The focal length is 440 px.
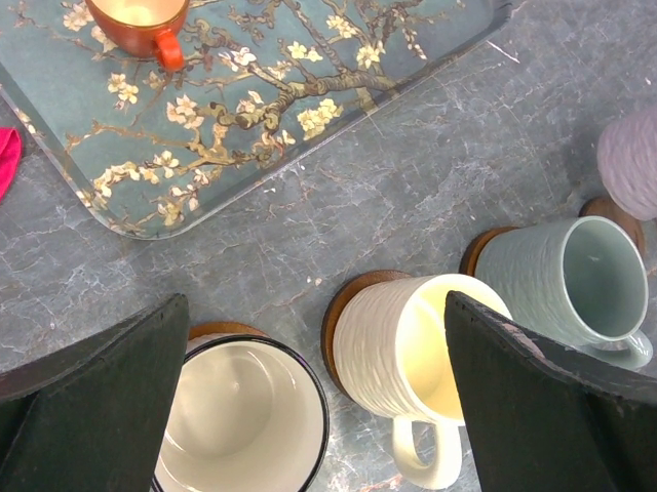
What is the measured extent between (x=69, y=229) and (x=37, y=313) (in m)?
0.057

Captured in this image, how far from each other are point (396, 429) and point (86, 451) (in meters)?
0.256

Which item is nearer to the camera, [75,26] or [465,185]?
[75,26]

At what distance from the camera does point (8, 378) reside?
0.261ft

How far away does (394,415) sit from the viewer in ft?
0.964

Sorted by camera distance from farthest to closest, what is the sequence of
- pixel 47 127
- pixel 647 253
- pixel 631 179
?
pixel 647 253 → pixel 631 179 → pixel 47 127

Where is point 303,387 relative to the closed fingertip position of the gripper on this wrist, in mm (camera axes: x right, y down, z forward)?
(-9, 57, 87)

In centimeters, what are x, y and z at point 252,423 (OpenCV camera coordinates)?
(-5.1, 11.9, 29.5)

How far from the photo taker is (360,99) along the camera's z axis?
0.379 m

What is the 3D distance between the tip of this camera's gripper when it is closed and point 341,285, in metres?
0.202

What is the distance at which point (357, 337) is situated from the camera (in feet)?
0.961

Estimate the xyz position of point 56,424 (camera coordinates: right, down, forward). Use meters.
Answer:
(-0.046, 0.030, 0.073)

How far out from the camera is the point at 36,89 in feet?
0.951

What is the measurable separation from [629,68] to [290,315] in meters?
0.506

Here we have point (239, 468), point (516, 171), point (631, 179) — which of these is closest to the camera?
point (239, 468)

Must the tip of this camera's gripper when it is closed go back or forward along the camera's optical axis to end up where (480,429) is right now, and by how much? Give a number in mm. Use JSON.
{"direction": "back", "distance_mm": 33}

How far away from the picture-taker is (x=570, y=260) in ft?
1.208

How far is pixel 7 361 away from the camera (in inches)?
10.36

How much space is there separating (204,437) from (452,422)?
15.6 centimetres

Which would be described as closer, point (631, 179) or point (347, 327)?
point (347, 327)

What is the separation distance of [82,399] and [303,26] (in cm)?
35.8

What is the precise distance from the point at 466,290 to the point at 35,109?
0.306 metres

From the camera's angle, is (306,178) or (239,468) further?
(306,178)

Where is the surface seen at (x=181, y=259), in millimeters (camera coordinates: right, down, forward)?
(-103, 10, 309)

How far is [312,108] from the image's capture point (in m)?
0.361

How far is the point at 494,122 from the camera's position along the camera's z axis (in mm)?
436

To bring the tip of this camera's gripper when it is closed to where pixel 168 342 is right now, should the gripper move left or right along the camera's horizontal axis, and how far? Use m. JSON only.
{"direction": "left", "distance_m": 0.041}
